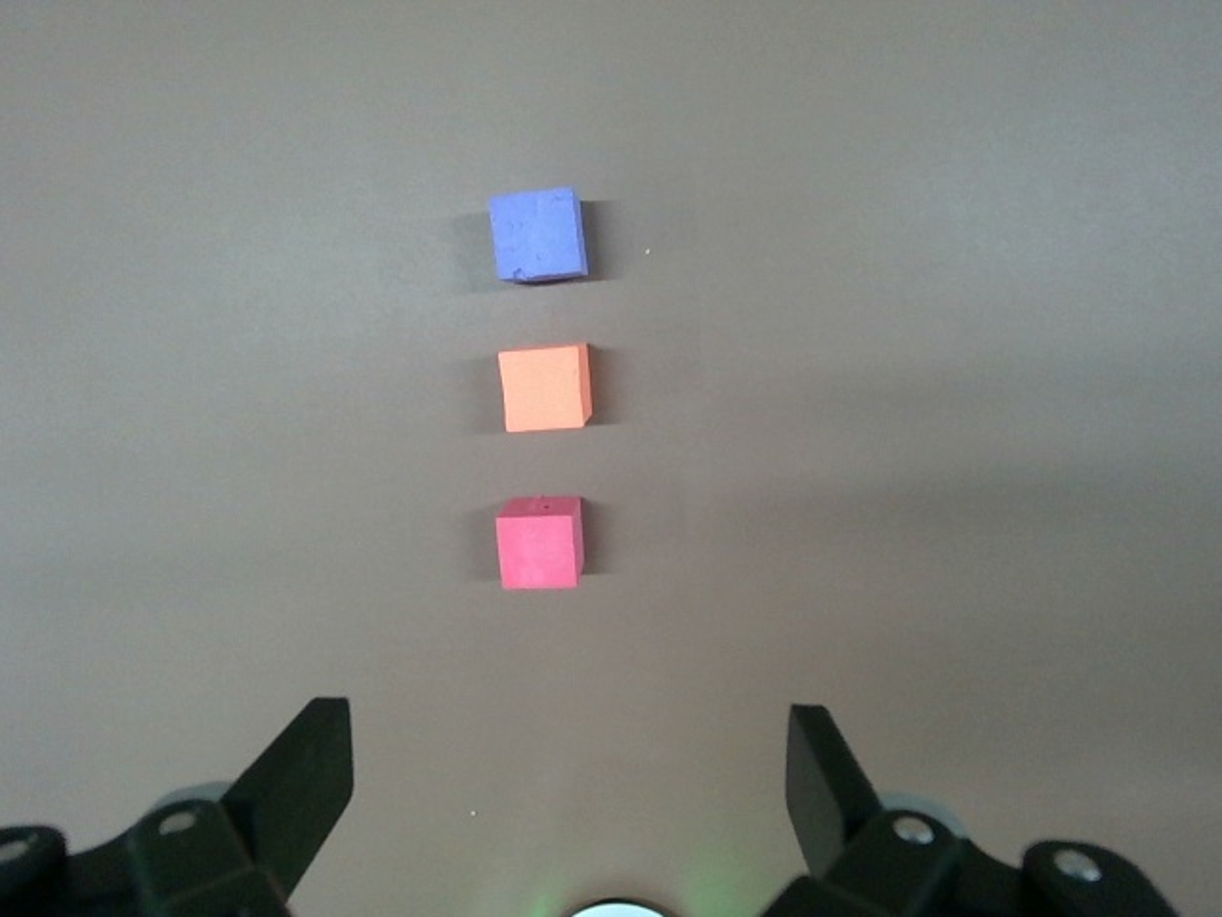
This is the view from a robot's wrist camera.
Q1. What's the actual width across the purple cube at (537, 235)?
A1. I'd put it at 0.065 metres.

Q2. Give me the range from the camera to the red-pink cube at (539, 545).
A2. Roughly 0.580 metres.

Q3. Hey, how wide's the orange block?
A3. About 0.066 metres.

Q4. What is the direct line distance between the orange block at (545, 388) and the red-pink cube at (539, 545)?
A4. Around 0.123 metres, point to point.

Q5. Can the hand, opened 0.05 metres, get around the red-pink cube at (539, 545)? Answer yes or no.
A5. no

